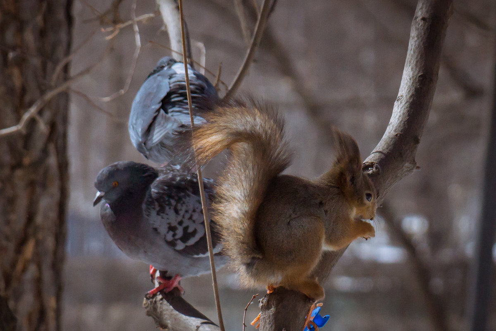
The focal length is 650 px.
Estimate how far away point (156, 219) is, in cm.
81.8
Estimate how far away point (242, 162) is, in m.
0.716
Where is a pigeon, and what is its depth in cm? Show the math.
Location: (158, 219)
Edges: (107, 166), (208, 271)
Apparent size = sqrt((208 - 107)^2 + (271 - 166)^2) = 146 px
True size: about 18.5 cm
Distance = focal length * true size / apparent size = 650 * 18.5 / 146 = 82.4 cm
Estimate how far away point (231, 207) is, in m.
0.712
